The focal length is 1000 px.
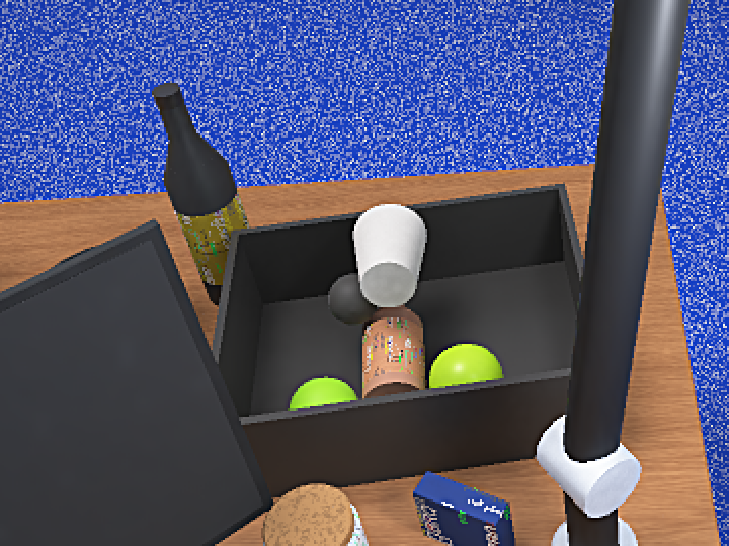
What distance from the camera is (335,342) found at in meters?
1.22

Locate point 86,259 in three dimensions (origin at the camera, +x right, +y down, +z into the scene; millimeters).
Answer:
(-182, -10, 706)

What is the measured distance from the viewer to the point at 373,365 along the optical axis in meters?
1.09

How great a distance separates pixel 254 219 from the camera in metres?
1.43

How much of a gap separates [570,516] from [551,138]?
1.87 meters

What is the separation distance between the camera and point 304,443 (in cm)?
101.8

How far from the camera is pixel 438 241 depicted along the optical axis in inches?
48.19

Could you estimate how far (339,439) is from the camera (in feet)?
3.33

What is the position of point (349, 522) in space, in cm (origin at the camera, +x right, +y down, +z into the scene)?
(-1.0, 20.9, 86.7)

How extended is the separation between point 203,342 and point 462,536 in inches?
13.16

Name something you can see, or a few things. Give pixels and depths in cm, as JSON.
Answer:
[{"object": "bottle", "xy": [393, 352], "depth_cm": 109.3}, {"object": "box", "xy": [464, 518], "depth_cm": 93.5}, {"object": "cup", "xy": [389, 253], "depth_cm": 106.9}]

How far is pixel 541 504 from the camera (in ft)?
3.28

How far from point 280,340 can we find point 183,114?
292mm

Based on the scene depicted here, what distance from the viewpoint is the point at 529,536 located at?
0.98 metres
